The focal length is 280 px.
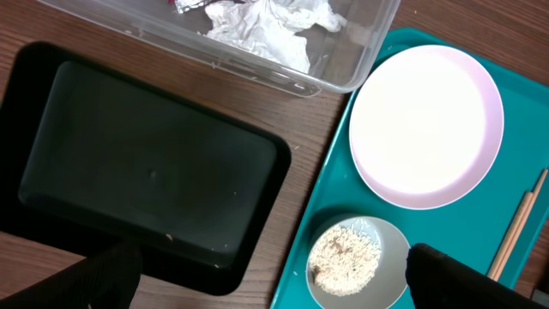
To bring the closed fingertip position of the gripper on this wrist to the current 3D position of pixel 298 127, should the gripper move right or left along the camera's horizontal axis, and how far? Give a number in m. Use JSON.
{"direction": "right", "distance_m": 0.028}

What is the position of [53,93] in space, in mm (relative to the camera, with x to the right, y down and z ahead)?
(-232, -65, 288)

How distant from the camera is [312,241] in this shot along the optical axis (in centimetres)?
32.8

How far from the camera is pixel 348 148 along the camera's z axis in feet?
1.082

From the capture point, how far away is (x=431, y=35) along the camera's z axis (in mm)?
324

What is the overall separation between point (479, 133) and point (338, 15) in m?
0.222

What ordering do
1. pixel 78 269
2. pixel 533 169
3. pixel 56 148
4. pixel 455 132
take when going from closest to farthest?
pixel 78 269 → pixel 56 148 → pixel 455 132 → pixel 533 169

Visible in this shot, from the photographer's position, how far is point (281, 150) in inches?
12.67

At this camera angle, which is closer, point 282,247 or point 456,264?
point 456,264

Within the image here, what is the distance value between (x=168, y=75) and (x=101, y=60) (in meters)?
0.070

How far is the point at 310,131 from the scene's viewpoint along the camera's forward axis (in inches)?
12.84

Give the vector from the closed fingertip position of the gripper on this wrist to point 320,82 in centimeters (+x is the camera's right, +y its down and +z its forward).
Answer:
(3.6, -9.0, 12.0)

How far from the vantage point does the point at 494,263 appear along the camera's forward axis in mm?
371

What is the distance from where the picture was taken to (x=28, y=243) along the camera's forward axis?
31.0cm

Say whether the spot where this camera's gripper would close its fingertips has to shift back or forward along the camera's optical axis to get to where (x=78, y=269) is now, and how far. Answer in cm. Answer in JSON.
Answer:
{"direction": "back", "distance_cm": 2.7}

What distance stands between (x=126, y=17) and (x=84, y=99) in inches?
3.78

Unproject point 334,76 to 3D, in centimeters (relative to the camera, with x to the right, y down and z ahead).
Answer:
(5.9, -7.8, 27.8)

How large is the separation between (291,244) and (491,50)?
13.39 inches

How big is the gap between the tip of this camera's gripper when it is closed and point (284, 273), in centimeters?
26.6

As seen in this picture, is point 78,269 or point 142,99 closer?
point 78,269

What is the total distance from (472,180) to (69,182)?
1.531 ft

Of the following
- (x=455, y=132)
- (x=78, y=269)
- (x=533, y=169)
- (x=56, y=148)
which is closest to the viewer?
(x=78, y=269)

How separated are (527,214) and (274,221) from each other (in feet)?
1.096

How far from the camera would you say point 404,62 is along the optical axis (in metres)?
0.309

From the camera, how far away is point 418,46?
30.0 cm

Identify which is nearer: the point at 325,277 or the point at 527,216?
the point at 325,277

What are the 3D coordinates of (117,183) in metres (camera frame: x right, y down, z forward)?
(-0.176, 0.031, 0.310)
